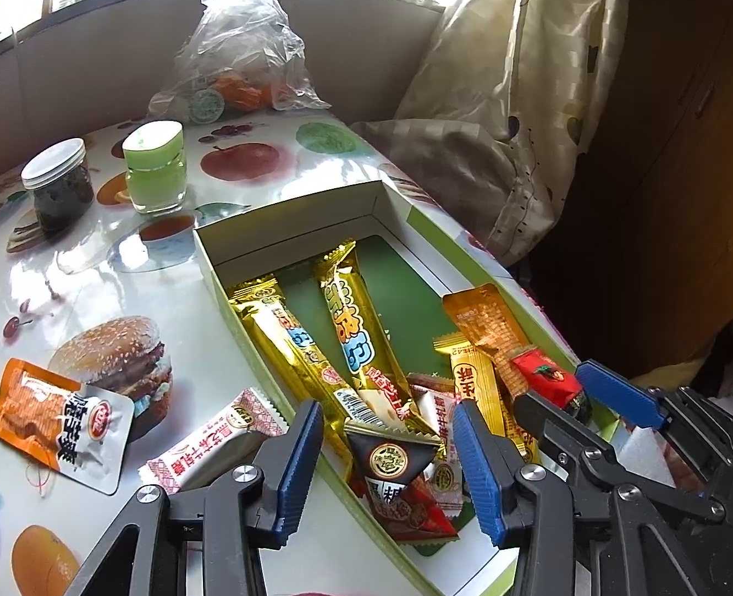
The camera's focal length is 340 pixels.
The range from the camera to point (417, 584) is 11 centimetres.
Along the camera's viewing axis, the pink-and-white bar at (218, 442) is 13 centimetres out.
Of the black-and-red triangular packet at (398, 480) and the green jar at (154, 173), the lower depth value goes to the black-and-red triangular packet.
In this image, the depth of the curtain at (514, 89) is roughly 44 centimetres.
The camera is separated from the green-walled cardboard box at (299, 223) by 23 centimetres.
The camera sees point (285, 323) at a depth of 17 centimetres.
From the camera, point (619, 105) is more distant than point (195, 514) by 42 centimetres.
